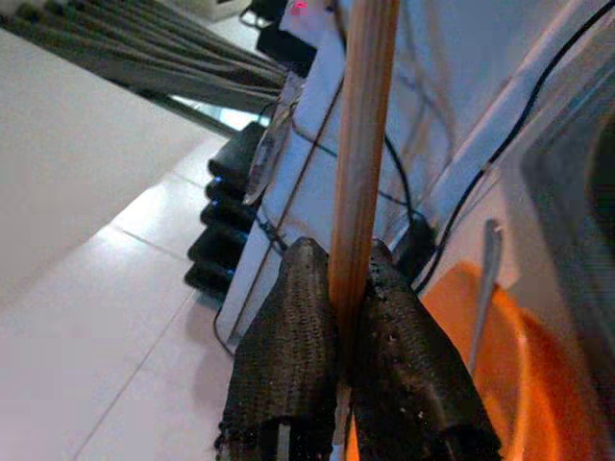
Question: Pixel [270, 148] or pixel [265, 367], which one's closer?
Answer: Pixel [265, 367]

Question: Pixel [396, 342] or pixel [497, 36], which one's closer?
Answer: Pixel [396, 342]

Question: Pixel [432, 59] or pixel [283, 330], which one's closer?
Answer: Pixel [283, 330]

